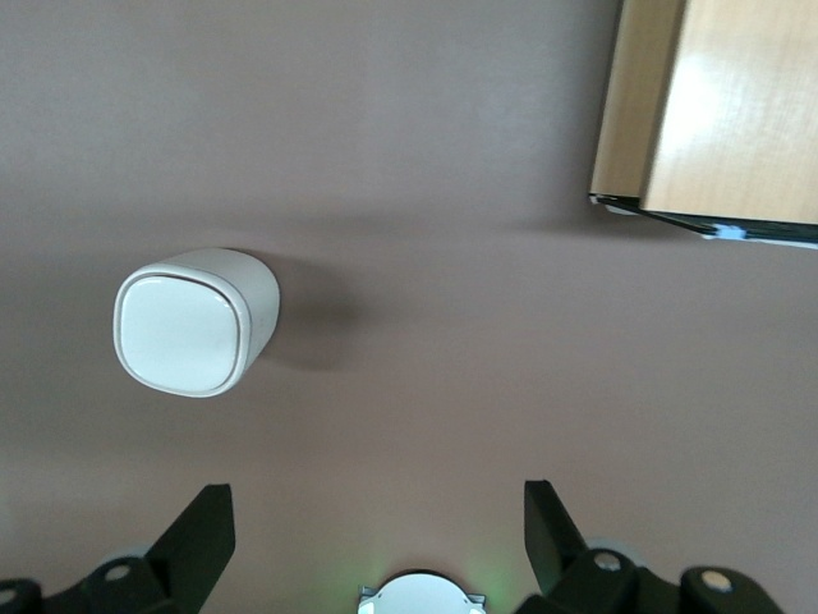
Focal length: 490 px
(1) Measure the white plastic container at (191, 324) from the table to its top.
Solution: 13.8 cm
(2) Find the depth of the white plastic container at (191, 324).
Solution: 46.4 cm
